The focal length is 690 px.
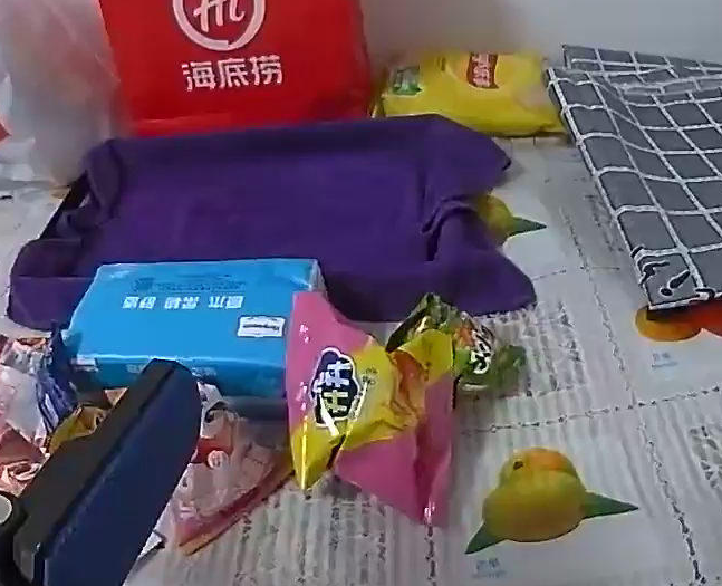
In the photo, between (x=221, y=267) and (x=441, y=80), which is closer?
(x=221, y=267)

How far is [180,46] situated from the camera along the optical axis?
1.858 ft

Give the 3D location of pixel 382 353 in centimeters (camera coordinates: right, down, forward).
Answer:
(1.0, 3.0, 33.9)

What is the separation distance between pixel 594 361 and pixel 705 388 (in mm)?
70

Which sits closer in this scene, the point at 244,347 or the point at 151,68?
the point at 244,347

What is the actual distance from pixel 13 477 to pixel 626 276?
1.359 feet

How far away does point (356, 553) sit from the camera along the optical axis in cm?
33.0

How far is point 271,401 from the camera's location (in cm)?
39.1

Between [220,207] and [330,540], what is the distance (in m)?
0.328

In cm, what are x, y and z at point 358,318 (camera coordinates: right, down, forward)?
(-0.2, 1.7, 45.8)

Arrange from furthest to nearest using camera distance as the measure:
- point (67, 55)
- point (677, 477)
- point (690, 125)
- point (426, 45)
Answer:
point (426, 45)
point (67, 55)
point (690, 125)
point (677, 477)

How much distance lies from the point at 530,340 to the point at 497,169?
0.576ft

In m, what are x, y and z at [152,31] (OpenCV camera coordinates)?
(-0.192, -0.221, 0.559)

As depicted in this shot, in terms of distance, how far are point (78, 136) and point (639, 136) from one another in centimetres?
51.8

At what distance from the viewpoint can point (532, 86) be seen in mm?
604

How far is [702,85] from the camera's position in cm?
59.4

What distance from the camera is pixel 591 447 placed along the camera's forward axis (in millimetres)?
355

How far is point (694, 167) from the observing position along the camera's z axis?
501mm

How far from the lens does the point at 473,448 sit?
0.371 meters

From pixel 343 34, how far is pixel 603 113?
22.8cm

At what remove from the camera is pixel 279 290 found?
0.400 meters

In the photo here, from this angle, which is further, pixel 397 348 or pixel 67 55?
pixel 67 55

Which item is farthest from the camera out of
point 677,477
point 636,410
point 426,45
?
point 426,45
